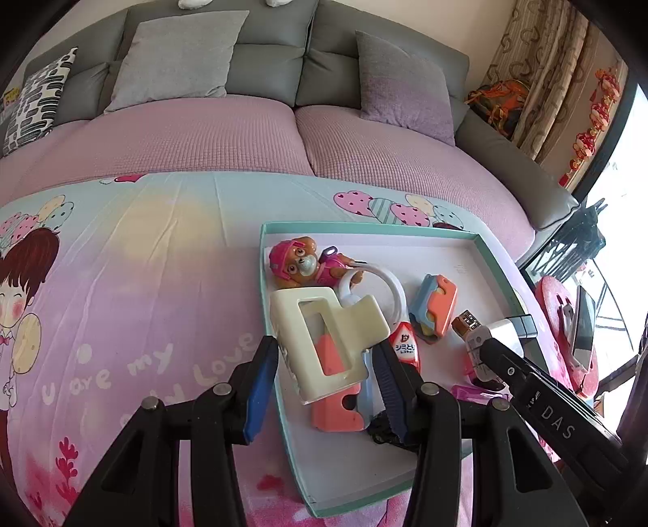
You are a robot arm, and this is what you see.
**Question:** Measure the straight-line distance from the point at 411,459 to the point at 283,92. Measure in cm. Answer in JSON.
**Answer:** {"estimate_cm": 97.1}

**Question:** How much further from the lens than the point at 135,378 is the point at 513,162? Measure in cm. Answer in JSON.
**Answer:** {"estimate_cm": 54.9}

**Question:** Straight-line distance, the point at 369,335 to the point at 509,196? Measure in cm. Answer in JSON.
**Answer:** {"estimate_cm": 84.6}

